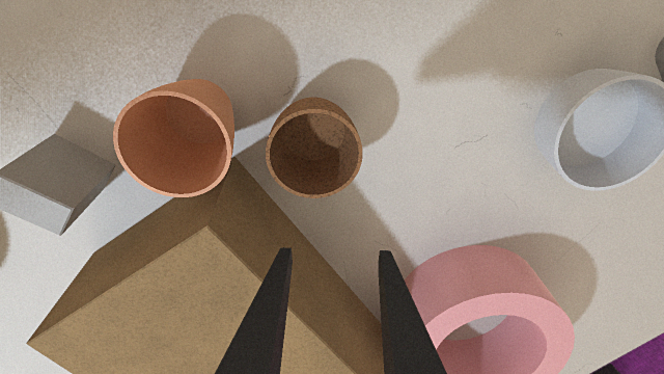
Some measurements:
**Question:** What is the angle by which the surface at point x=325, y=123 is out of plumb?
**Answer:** 90°

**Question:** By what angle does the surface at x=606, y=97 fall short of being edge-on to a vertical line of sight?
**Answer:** 90°

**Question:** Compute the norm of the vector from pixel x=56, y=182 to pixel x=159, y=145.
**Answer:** 0.053 meters

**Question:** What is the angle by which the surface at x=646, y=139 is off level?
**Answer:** 84°

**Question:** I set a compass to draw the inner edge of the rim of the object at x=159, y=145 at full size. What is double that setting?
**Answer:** 0.047 meters

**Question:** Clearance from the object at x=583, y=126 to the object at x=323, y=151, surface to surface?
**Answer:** 0.106 meters

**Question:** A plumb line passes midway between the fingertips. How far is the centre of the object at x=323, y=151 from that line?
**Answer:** 0.011 meters

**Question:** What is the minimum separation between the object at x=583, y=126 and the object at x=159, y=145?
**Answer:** 0.170 meters

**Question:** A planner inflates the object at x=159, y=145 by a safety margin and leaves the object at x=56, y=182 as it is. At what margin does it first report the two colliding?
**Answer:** 0.038 meters

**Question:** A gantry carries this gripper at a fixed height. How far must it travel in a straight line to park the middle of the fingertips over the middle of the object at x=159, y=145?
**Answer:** 0.073 meters

